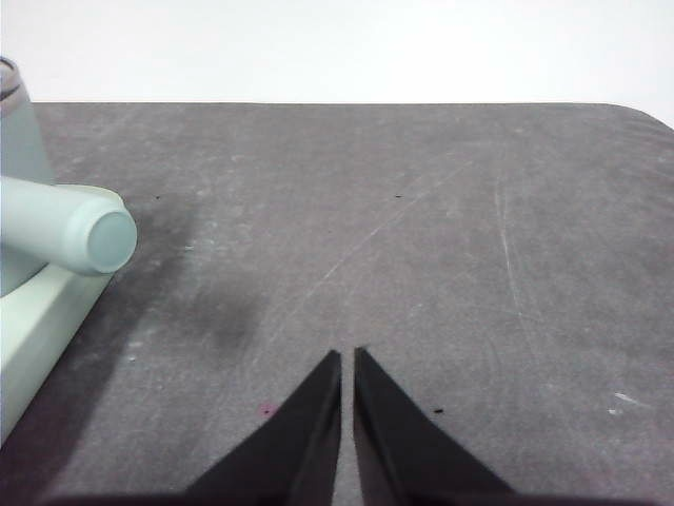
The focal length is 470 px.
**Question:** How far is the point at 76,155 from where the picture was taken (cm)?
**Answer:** 51.5 centimetres.

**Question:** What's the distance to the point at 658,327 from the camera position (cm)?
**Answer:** 30.9 centimetres.

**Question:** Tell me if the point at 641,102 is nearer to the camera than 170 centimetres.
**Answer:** Yes.

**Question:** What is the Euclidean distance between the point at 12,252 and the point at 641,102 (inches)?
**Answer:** 30.8 inches.

